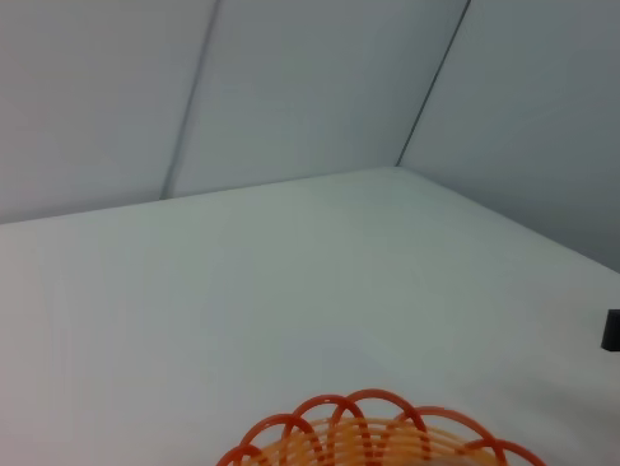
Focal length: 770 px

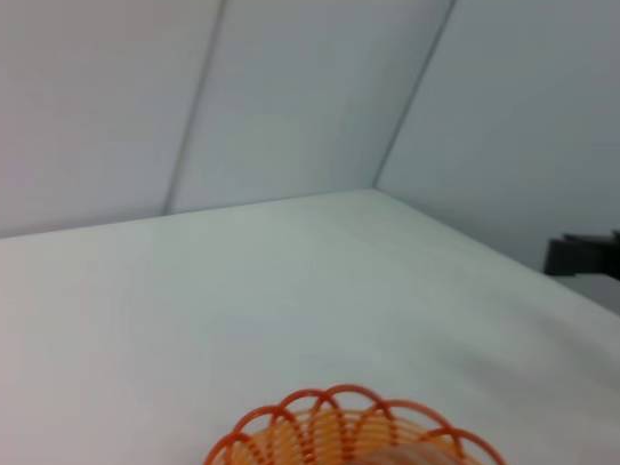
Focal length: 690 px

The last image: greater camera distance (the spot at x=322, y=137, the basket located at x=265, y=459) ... spot at x=322, y=137
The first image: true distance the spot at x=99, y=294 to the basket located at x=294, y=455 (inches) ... 6.8
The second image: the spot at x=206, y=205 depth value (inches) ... 24.5
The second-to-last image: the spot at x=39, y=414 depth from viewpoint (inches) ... 12.7
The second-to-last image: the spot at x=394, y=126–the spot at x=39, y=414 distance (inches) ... 23.3
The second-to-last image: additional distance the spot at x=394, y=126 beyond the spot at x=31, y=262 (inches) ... 16.4
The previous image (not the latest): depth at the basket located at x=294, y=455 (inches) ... 11.8
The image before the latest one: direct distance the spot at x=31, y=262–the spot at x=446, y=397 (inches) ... 9.7
